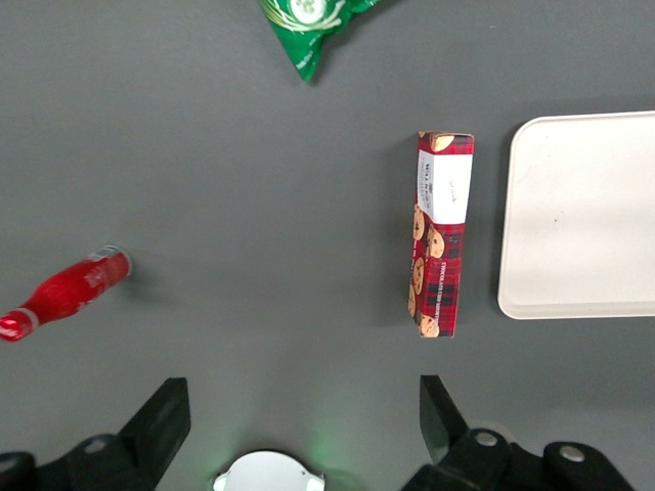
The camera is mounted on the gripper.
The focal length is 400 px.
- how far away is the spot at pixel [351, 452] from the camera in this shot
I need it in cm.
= 66
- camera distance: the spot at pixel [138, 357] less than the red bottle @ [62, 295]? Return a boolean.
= false
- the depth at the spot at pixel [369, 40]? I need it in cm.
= 45
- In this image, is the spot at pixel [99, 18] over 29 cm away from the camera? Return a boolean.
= true
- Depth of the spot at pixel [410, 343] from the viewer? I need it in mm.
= 580
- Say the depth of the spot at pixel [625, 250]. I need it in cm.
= 51
